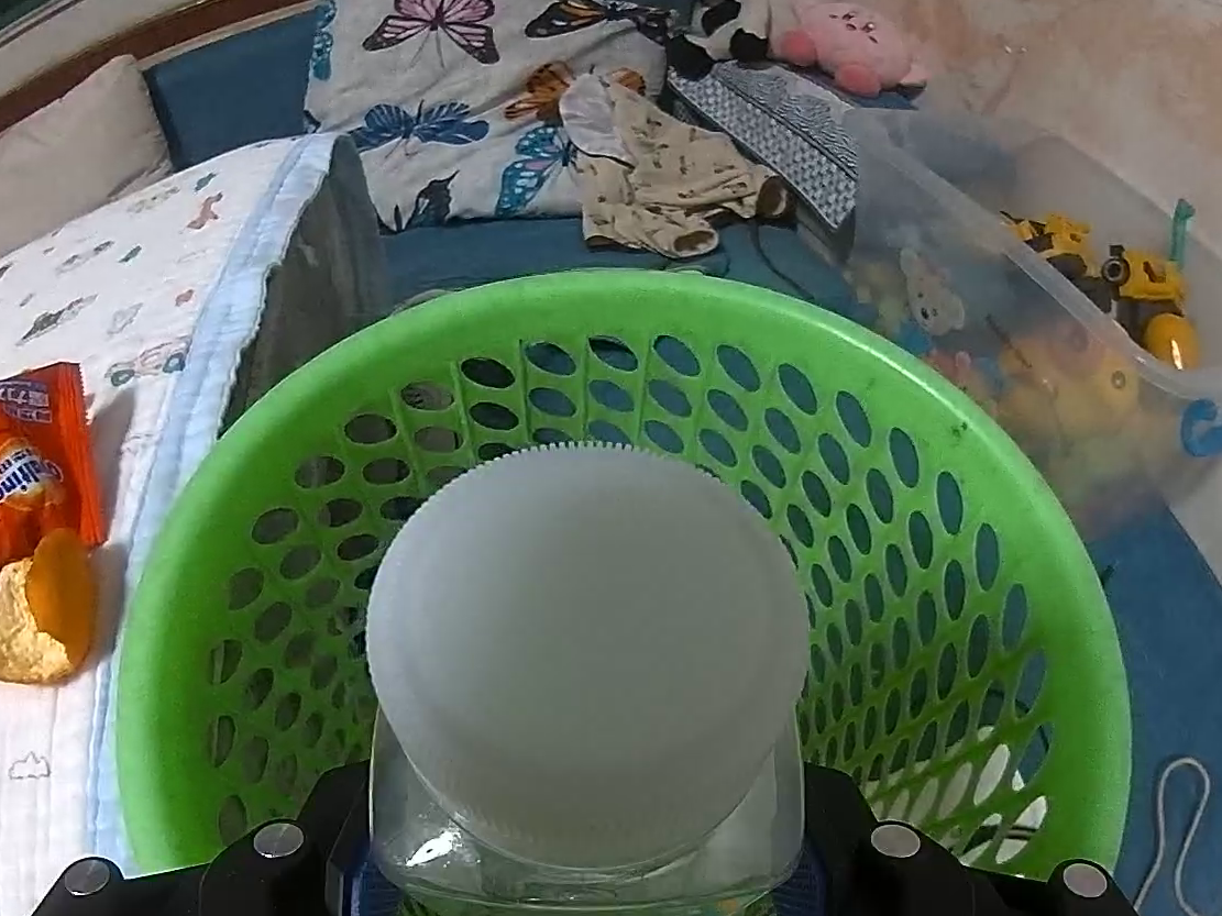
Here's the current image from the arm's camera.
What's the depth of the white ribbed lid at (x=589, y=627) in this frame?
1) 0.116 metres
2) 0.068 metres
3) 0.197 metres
2)
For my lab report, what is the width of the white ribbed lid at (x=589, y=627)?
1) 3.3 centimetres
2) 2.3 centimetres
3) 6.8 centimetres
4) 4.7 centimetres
4)
